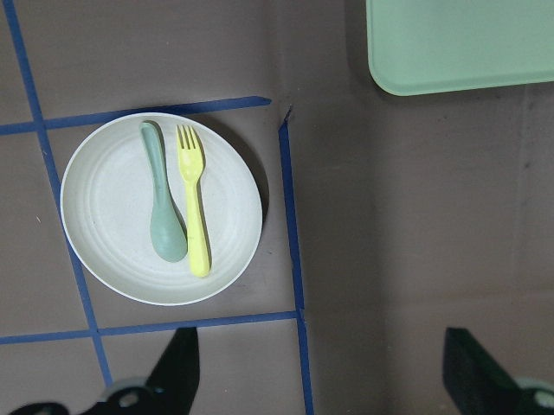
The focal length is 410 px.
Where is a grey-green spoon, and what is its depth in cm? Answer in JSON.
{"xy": [163, 203], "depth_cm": 41.8}
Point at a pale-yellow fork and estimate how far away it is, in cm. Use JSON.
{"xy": [194, 203], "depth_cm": 41.6}
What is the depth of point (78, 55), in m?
0.382
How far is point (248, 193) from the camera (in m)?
0.418
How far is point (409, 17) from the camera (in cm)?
37.1
